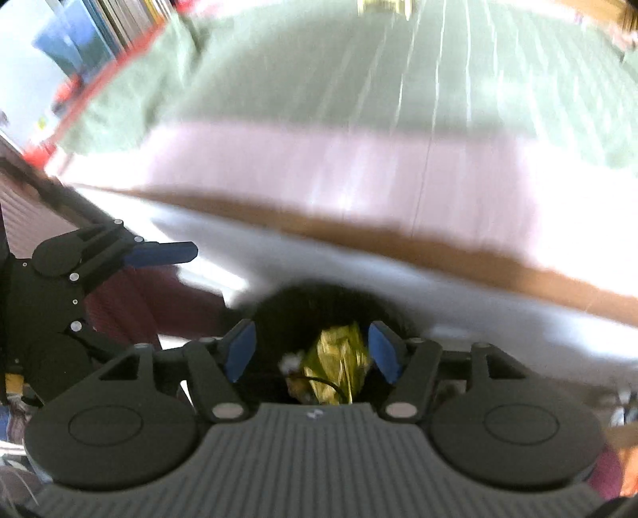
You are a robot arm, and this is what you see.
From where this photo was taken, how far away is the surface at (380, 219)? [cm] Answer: It's about 16.9 cm away.
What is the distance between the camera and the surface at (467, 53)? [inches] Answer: Somewhere near 8.3 in.
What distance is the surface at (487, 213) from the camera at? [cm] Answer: About 15.2 cm.
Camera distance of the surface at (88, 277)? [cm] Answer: It's about 14.6 cm away.
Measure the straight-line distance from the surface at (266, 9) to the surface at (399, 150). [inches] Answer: approx 16.5 in
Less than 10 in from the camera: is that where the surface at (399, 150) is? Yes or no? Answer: Yes
